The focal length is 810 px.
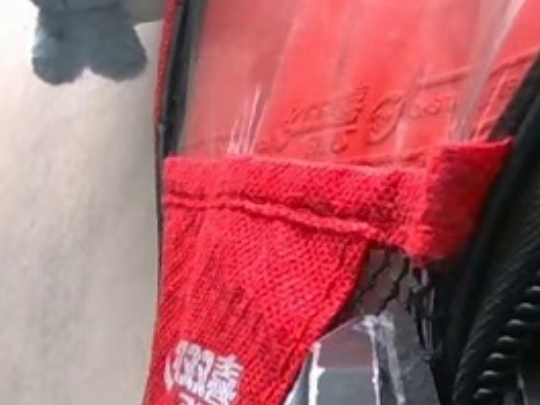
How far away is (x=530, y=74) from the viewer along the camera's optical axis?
0.075 metres

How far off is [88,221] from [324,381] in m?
0.213

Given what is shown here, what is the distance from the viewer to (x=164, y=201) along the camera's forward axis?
0.162 meters

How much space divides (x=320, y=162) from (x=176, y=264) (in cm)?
4.0

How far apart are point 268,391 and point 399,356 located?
0.039m

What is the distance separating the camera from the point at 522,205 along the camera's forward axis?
72 mm

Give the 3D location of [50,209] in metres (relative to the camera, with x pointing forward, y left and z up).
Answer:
(0.313, 0.082, -0.003)

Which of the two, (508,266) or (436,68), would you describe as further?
(436,68)

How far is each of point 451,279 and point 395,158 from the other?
0.104 feet

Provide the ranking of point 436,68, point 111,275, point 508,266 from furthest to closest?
point 111,275
point 436,68
point 508,266

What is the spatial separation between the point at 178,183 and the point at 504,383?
3.82 inches

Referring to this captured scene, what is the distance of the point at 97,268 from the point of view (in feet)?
0.841

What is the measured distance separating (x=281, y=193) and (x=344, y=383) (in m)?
0.051

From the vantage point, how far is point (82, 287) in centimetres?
26.3

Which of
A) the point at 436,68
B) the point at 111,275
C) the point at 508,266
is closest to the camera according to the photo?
the point at 508,266

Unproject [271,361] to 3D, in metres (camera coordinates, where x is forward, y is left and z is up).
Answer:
(0.110, 0.000, -0.022)

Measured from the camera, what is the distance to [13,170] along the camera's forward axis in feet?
1.227

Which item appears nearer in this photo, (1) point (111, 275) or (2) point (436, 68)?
(2) point (436, 68)

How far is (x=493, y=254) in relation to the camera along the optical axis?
73mm

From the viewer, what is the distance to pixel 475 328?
72 millimetres

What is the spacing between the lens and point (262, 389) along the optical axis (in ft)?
0.364

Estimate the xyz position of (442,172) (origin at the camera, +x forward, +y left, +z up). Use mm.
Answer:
(78, -17, 3)
